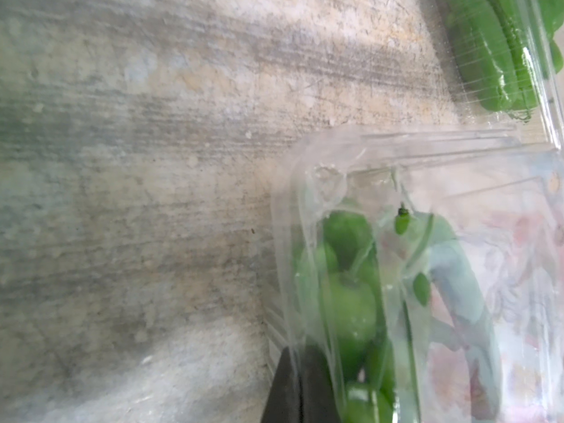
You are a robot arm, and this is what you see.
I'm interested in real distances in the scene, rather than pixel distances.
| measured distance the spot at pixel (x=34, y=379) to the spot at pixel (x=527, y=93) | 257 millimetres |
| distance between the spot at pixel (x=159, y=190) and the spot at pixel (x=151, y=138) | 18 millimetres |
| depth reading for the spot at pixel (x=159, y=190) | 115 millimetres |
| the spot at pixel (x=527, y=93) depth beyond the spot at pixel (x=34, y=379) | 63 millimetres |
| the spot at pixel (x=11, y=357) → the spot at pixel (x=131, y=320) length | 32 millimetres |
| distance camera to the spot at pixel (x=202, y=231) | 123 millimetres |
